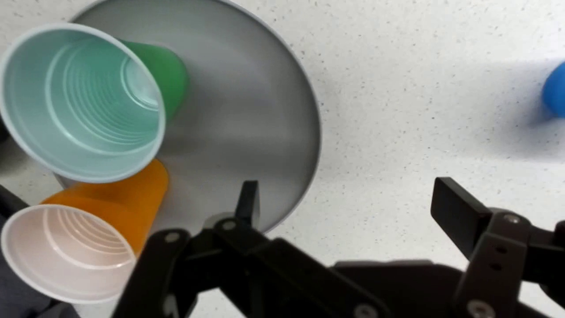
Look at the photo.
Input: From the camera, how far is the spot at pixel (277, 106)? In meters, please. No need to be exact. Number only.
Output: 0.31
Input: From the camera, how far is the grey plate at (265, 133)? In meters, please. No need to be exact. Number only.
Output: 0.32
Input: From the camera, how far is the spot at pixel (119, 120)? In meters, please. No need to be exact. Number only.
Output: 0.26
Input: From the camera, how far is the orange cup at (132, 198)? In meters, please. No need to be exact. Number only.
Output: 0.25
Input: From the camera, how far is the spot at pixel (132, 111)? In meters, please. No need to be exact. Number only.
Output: 0.28
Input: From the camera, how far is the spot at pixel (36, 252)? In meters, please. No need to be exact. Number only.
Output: 0.24
